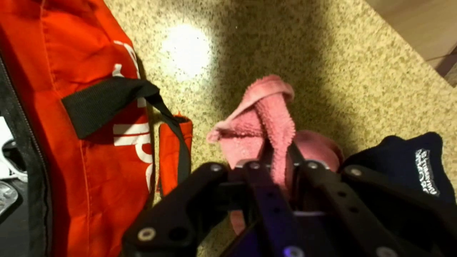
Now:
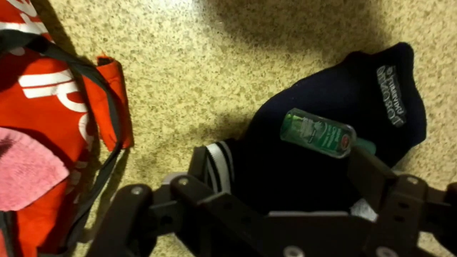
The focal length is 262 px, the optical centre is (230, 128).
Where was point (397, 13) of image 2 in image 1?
[424, 108]
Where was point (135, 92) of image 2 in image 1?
[199, 150]
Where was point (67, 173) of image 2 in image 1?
hidden
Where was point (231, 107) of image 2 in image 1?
hidden
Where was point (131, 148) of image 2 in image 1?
hidden
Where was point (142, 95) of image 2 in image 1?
[205, 153]
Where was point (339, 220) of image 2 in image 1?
on the gripper
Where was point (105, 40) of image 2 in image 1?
[182, 101]
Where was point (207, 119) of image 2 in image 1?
hidden
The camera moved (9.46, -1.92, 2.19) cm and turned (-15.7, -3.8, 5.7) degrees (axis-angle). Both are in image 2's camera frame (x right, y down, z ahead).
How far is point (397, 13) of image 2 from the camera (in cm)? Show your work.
In image 1: (424, 108)
Lens distortion: small
Corrected for the turn = (424, 108) rotated by (15.7, 3.8, -5.7) degrees = (461, 6)
Shift in x = 461 - 397 = 64 px
Pixels from centre = 461 - 230 = 231 px
Depth = (focal length * move right - pixels from centre * move ahead) / shift = (262 * 9.46 - 231 * 2.19) / 64 = (2478.52 - 505.89) / 64 = 1972.63 / 64 = 30.8 cm
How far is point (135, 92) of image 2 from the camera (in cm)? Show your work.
In image 1: (199, 150)
Lens distortion: small
Corrected for the turn = (199, 150) rotated by (15.7, 3.8, -5.7) degrees = (215, 80)
Shift in x = 215 - 135 = 80 px
Pixels from centre = 215 - 230 = -15 px
Depth = (focal length * move right - pixels from centre * move ahead) / shift = (262 * 9.46 - (-15) * 2.19) / 80 = (2478.52 - (-32.85)) / 80 = 2511.37 / 80 = 31.4 cm
